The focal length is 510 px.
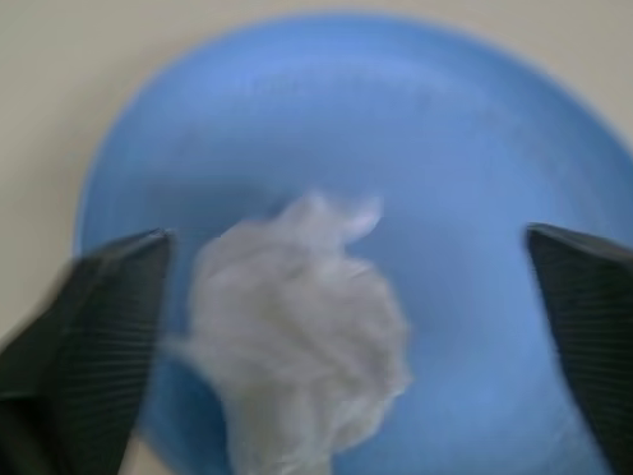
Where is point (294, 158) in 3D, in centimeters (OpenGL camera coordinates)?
(-0.8, 3.0, -19.0)

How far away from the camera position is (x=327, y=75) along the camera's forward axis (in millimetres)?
208

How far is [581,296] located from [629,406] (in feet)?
0.06

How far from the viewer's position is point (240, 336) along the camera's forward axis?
12.4 cm

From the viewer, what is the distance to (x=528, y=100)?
0.691ft

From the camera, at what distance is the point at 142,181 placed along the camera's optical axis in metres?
0.16

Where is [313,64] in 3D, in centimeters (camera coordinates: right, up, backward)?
(-0.1, 7.1, -20.5)

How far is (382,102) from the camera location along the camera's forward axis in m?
0.21

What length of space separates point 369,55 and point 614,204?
11.2 cm

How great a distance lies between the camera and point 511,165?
205mm

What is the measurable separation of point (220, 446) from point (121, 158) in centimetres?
9.0

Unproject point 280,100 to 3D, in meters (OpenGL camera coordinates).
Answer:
(-0.014, 0.055, -0.199)

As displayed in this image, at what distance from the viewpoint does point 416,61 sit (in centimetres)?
21.6

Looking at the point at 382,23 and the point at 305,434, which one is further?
the point at 382,23

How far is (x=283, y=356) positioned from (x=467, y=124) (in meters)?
0.14

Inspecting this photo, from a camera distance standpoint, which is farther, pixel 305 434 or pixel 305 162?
pixel 305 162

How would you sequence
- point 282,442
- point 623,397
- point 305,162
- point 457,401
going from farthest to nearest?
point 305,162 → point 457,401 → point 282,442 → point 623,397

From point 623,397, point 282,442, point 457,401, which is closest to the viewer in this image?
point 623,397

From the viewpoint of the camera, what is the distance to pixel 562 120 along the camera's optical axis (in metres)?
0.21

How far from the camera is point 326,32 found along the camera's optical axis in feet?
0.67

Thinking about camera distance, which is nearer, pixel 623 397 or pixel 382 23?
pixel 623 397

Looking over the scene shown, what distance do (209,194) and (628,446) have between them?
0.434 ft
